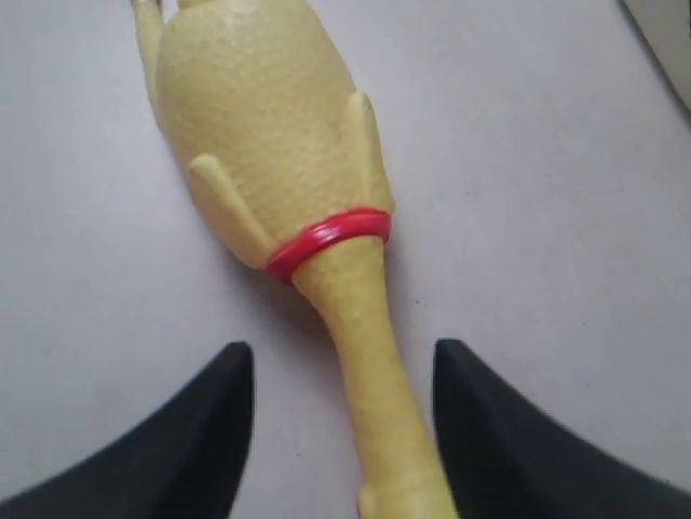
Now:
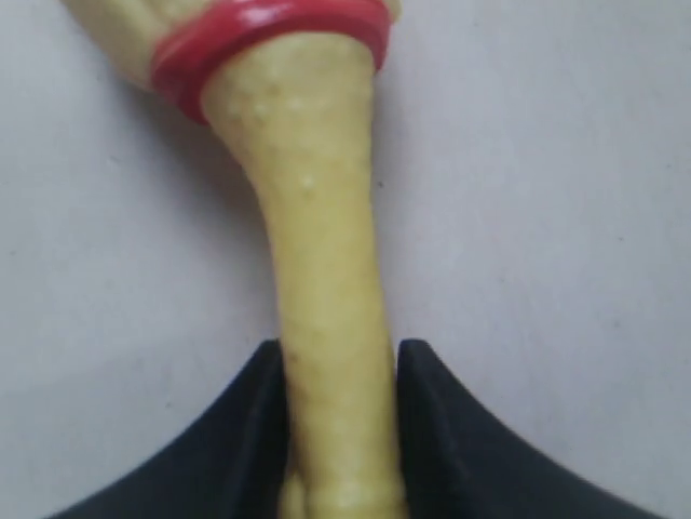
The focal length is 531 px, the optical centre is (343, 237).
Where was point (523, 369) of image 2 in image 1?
hidden
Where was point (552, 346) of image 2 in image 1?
[543, 403]
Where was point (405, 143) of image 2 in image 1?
[430, 275]
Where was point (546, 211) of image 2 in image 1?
[529, 311]
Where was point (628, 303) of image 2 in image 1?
[594, 369]
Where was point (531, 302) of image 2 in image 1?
[526, 373]
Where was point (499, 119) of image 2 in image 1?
[489, 254]
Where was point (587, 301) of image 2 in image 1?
[565, 370]
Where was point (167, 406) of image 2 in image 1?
[298, 456]
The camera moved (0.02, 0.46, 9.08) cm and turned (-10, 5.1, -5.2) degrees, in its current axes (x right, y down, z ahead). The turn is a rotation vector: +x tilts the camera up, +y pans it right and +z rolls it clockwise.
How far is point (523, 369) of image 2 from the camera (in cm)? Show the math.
Same point in image 1: hidden, so can't triangulate
Estimated depth ≈ 14.8 cm
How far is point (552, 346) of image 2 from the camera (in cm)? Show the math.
Same point in image 1: (543, 403)
Lens distortion: small
Corrected for the turn = (543, 403) rotated by (10, -5.1, 5.2) degrees = (473, 317)
Parallax in x = 473 - 552 = -79 px
Pixels from centre = 473 - 343 = 130 px
Depth = (focal length · move right - pixels from centre · move ahead) / parallax = (531 · 0.02 - 130 · 9.08) / (-79) = (10.62 - 1180.4) / (-79) = -1169.78 / (-79) = 14.8 cm
